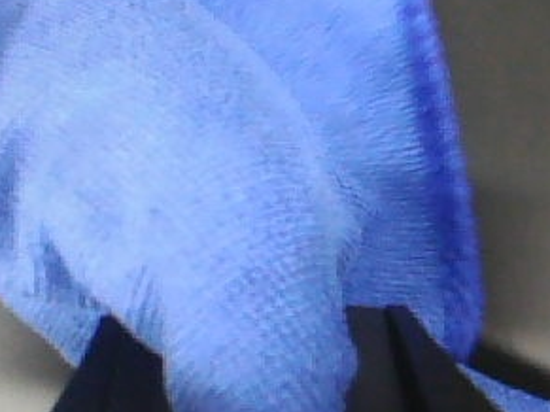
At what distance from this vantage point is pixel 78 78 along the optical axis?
0.380 ft

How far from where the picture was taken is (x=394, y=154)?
0.149 metres

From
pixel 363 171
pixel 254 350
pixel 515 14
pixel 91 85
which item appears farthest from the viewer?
pixel 515 14

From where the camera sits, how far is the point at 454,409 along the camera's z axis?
9.0 centimetres

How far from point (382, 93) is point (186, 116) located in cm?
4.8

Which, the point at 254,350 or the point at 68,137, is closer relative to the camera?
the point at 254,350

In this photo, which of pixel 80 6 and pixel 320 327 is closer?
pixel 320 327

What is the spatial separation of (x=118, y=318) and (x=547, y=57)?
0.097 m

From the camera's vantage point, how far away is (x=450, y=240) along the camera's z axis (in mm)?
152

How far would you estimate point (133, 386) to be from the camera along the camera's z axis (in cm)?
9.8

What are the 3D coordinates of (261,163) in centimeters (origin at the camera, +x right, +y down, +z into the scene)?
(-0.2, -0.5, 10.8)

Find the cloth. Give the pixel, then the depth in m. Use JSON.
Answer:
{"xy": [161, 120], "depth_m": 0.112}

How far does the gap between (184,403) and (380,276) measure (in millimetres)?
60

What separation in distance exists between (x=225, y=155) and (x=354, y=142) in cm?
4.2

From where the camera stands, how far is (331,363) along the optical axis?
0.096 meters

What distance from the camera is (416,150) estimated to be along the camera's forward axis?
15.1cm

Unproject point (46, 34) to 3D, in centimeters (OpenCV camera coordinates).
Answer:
(-3.0, -2.2, 12.1)

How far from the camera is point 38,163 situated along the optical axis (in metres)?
0.118
